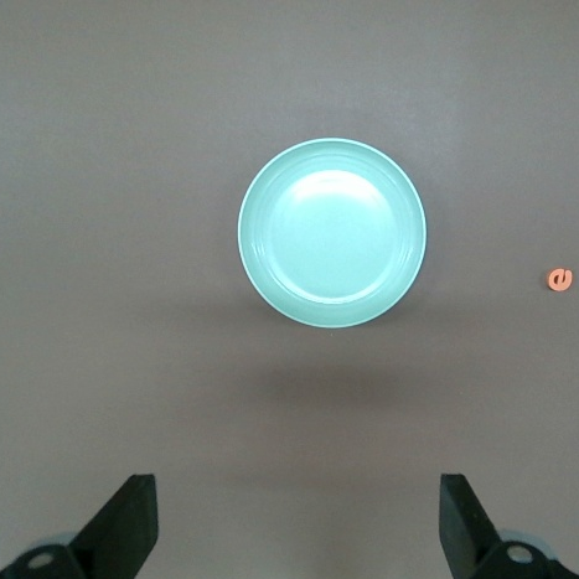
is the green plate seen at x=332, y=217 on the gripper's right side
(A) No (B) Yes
B
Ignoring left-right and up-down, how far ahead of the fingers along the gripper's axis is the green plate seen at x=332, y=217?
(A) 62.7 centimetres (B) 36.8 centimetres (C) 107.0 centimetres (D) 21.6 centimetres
B
